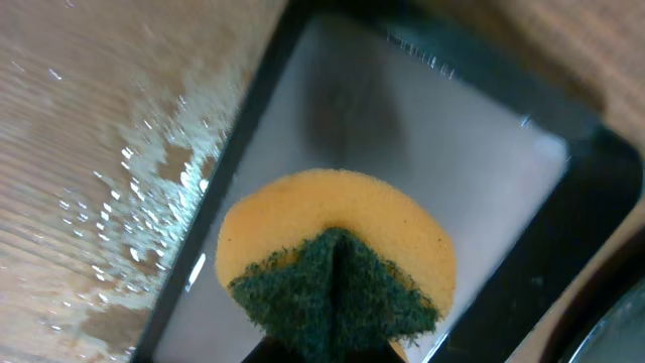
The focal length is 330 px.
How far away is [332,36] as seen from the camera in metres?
0.159

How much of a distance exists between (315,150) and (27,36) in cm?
14.6

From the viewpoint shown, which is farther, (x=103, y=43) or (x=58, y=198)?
(x=58, y=198)

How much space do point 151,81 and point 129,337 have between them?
0.161 m

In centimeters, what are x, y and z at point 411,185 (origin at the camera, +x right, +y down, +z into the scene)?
(5.0, 0.2, 18.7)

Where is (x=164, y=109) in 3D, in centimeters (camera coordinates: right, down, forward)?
(-8.2, -3.7, 16.7)

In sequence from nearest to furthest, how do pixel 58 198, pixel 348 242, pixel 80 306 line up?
pixel 348 242 < pixel 58 198 < pixel 80 306

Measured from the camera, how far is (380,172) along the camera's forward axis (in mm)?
184

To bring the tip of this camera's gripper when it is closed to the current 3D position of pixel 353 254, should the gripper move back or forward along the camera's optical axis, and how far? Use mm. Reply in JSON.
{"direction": "back", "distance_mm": 17}

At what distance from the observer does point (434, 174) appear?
7.34 inches

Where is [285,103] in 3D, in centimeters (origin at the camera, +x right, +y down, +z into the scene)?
(-2.0, -4.0, 16.8)

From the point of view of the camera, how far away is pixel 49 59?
0.511 feet

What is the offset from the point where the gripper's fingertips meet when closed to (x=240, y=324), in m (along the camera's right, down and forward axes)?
(-0.053, 0.057, 0.112)

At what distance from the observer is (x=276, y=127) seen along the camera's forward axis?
0.562 ft

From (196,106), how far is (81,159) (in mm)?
68

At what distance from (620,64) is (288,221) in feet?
0.686

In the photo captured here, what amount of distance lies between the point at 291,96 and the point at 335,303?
11.8cm

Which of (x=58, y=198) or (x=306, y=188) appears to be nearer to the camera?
(x=306, y=188)

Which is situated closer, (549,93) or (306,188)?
(306,188)

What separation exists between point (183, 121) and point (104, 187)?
58 millimetres

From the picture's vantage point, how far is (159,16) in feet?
0.505

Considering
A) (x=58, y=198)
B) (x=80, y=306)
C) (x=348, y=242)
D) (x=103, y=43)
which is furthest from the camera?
(x=80, y=306)

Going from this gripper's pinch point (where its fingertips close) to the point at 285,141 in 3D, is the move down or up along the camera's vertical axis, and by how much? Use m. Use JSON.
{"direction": "up", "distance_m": 0.055}

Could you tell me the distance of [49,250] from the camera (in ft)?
0.608

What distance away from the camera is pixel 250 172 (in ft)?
0.584

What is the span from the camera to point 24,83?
0.518 feet

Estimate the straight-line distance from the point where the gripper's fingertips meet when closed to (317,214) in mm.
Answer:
26
